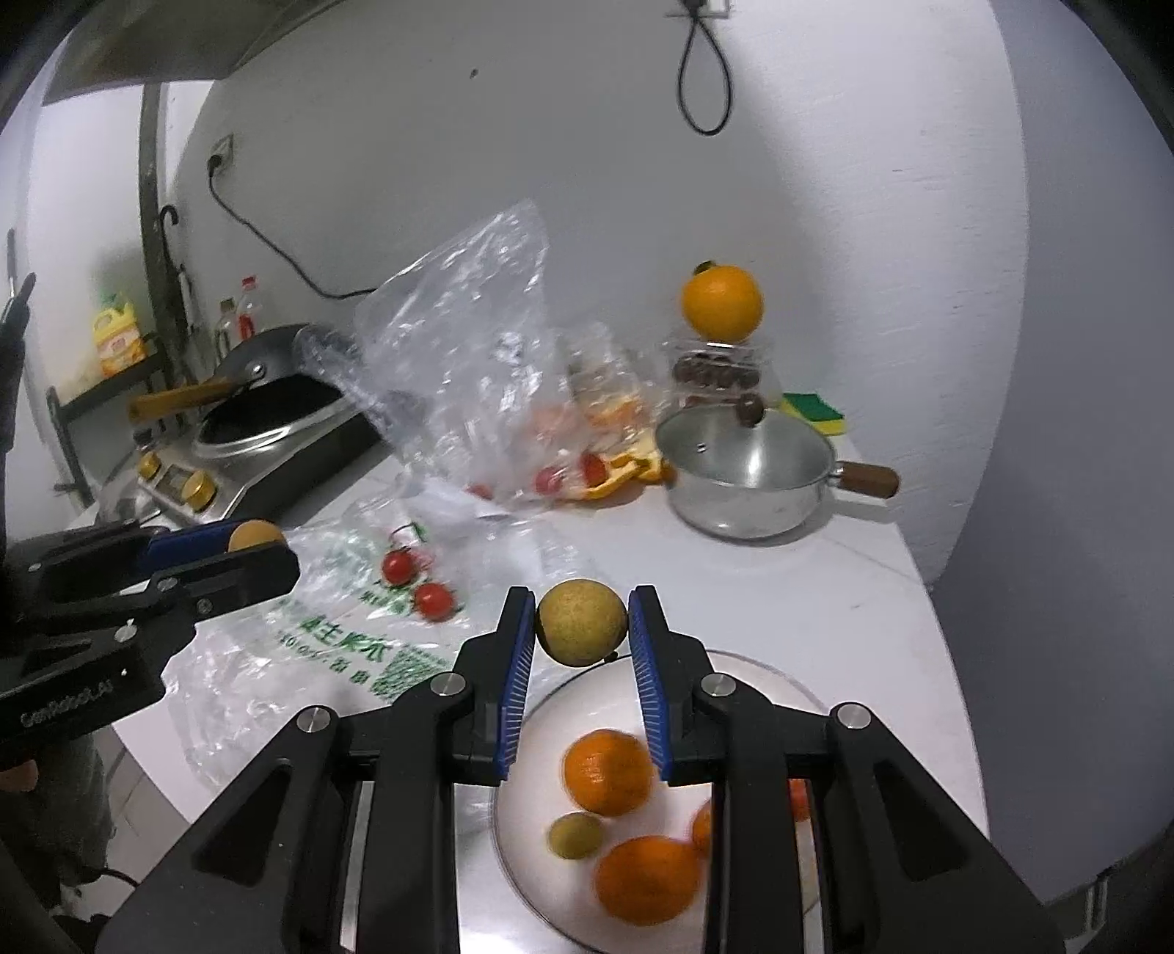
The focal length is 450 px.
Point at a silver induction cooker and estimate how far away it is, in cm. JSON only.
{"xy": [257, 419], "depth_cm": 44.1}
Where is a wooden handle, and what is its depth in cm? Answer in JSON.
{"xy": [867, 480], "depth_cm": 33.8}
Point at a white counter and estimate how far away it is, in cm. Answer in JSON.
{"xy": [866, 588], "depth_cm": 30.4}
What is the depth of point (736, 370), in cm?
49.6
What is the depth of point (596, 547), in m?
0.378
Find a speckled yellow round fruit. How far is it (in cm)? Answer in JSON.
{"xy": [582, 622], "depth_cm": 10.7}
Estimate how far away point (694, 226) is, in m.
0.521
